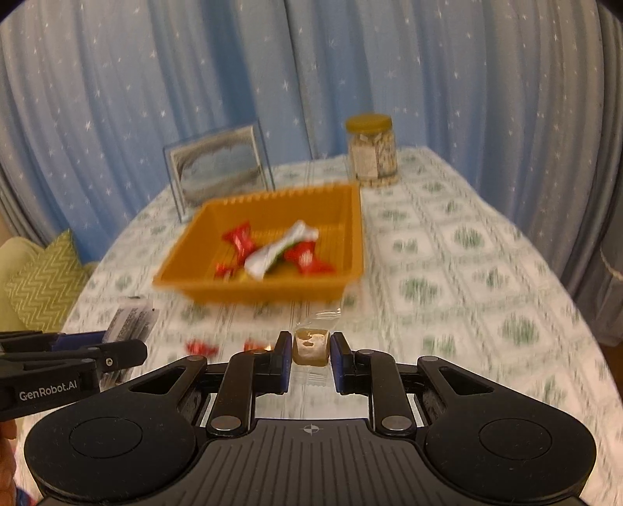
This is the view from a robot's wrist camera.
(1) Compared with pixel column 523, row 95, is pixel column 223, row 286 farther from the camera? Yes or no?
Solution: No
(2) Is it pixel column 389, row 41 or pixel column 329, row 454 that's farther from the camera?
Solution: Pixel column 389, row 41
(3) What's the depth of pixel column 205, row 161 in this frame?
Solution: Around 550 millimeters
(4) How far apart, point to point, are pixel column 480, row 47 and pixel column 205, row 161?
Solution: Around 839 millimeters
